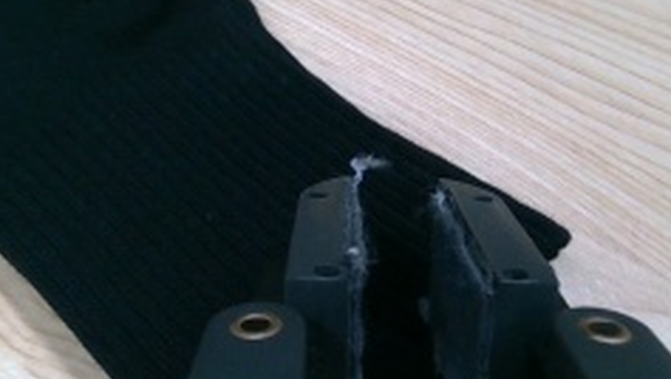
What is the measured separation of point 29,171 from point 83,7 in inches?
2.22

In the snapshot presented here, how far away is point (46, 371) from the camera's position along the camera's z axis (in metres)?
0.111

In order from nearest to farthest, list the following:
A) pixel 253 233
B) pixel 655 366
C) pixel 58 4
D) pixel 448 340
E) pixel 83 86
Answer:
pixel 655 366 → pixel 448 340 → pixel 253 233 → pixel 83 86 → pixel 58 4

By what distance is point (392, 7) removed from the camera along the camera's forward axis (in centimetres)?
16.9

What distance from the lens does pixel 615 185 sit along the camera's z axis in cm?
13.9

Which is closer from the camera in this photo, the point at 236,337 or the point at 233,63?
the point at 236,337

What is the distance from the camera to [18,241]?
11.0cm

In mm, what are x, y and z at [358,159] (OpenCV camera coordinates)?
(5, -6, 124)

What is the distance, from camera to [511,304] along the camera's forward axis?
0.073 metres

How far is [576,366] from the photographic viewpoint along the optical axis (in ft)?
0.208

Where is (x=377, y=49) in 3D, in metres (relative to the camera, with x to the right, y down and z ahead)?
(0.011, -0.036, 0.160)

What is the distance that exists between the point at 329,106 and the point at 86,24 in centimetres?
6.7

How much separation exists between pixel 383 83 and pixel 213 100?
0.143 feet

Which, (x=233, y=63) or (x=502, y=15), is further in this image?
(x=502, y=15)

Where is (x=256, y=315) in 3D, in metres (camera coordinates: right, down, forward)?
(-0.009, 0.015, 0.071)

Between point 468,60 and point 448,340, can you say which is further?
point 468,60

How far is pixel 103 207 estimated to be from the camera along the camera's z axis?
0.374 ft

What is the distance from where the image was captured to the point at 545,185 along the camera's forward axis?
0.139 m

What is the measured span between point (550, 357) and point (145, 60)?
0.113 m

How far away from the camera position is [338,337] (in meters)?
0.075

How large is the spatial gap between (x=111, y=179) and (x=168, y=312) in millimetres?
33

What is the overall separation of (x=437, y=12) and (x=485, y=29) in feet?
0.045

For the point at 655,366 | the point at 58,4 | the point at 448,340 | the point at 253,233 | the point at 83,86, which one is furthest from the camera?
the point at 58,4
